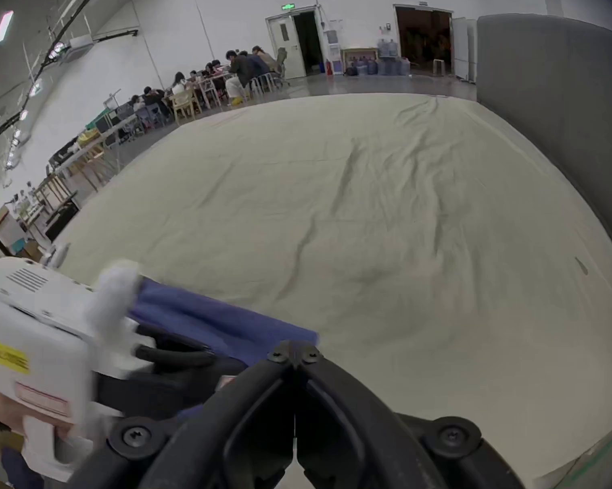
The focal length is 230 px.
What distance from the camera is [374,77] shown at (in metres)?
4.426

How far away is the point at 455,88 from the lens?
11.540 ft

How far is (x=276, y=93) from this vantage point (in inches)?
169.91

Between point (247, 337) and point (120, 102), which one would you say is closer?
point (247, 337)

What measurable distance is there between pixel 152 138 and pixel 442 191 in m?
5.811

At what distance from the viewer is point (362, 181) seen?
455 mm

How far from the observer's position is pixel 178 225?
1.537 feet

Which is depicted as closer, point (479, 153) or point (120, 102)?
point (479, 153)

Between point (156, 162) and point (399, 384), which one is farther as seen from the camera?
point (156, 162)

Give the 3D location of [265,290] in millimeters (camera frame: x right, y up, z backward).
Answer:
(-56, -65, -314)

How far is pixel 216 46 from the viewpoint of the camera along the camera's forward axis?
4.910m

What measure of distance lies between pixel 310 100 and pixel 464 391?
1282mm

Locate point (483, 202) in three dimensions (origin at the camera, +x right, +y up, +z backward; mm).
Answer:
(348, 81, -358)

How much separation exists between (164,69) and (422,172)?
9.286 meters

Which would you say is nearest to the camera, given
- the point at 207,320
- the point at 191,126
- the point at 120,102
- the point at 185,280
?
the point at 207,320

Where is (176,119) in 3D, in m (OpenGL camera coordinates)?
(-3.327, 3.254, -4.729)

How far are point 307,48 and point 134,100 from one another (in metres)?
5.144

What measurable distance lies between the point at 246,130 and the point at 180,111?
5474 millimetres

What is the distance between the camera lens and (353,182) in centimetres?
45.8

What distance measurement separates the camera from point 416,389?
0.193 metres

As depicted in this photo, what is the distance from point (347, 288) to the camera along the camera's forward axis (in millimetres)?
296

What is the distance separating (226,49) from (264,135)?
731.8cm

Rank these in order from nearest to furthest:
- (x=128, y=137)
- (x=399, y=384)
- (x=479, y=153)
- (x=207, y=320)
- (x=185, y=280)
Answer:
(x=399, y=384) → (x=207, y=320) → (x=185, y=280) → (x=479, y=153) → (x=128, y=137)
